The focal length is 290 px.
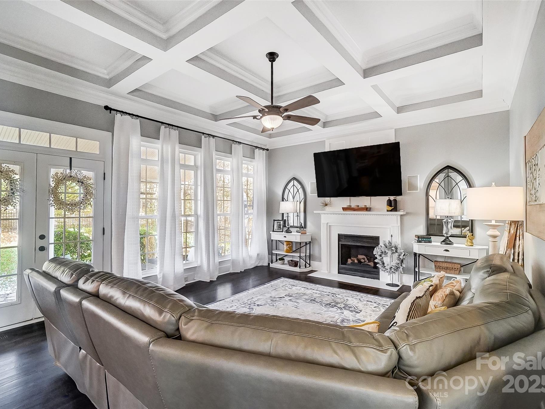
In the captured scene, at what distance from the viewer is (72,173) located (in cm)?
356

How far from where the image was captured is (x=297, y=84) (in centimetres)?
398

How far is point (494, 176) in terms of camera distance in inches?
166

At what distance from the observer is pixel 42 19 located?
2.62 meters

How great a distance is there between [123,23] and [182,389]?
288cm

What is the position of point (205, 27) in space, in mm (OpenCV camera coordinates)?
(-576, -1518, 2471)

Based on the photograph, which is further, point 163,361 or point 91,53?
point 91,53

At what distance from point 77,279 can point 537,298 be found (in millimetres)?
2718

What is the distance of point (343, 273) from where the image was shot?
563 cm

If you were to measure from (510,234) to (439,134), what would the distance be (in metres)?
2.16

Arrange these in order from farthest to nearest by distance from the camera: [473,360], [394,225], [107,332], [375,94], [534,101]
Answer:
[394,225] → [375,94] → [534,101] → [107,332] → [473,360]

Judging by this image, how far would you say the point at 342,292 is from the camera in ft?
14.7

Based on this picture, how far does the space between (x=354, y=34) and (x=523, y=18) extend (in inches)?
51.8

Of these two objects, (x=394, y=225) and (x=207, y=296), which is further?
(x=394, y=225)

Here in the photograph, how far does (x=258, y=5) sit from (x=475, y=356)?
8.21 ft

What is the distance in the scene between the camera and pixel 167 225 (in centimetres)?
451

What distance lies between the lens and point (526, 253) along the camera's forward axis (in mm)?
2810

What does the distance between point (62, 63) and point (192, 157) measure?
7.44ft

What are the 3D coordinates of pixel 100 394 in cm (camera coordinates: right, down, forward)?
(-109, 121, 181)

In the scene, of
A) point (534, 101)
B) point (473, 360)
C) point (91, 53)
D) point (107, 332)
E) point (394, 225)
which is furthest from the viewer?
point (394, 225)

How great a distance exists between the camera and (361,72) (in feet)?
11.2

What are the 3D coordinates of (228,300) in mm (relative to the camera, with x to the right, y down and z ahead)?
(-613, 1347, 4020)

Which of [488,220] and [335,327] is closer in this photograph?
[335,327]
